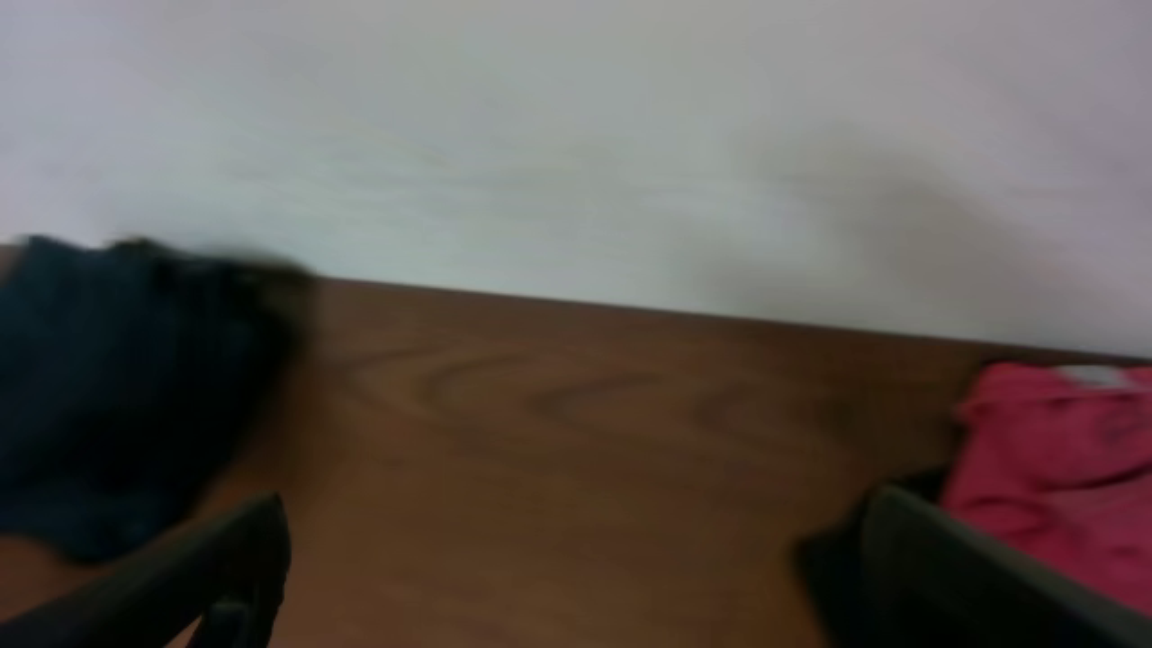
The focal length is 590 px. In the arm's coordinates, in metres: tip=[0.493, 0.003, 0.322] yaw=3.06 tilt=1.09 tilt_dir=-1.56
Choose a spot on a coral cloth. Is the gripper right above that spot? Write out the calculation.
Coral cloth: at (1050, 483)
Going straight down, the gripper lands: below the picture
Gap right in the picture ≈ 0.246 m
Gap up in the picture ≈ 0.110 m
Picture right, in the arm's axes = (cos(yaw), sin(yaw)) = (cos(3.06), sin(3.06)) = (-0.997, 0.082)
Picture up, in the arm's axes = (-sin(yaw), cos(yaw)) = (-0.082, -0.997)
Move = gap right × picture right + gap up × picture up = 0.246 × (-0.997, 0.082) + 0.110 × (-0.082, -0.997) = (-0.254, -0.089) m
New position = tip + move = (0.493, 0.003) + (-0.254, -0.089) = (0.239, -0.086) m
Distance to move = √((-0.254)² + (-0.089)²) = 0.269 m
Lined up (within 0.02 m)? 0.269 ≥ 0.02, so no
